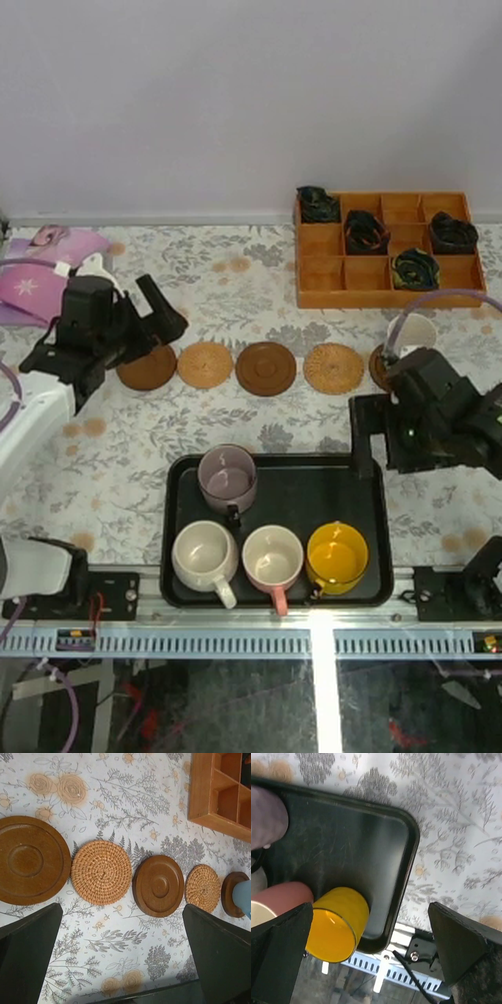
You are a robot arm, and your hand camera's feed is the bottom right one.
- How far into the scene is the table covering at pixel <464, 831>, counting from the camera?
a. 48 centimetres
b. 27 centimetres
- b. 27 centimetres
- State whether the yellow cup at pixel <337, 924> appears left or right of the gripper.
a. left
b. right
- a. left
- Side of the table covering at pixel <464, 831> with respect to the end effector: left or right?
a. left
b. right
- b. right
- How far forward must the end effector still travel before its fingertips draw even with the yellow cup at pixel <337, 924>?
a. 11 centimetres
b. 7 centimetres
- b. 7 centimetres
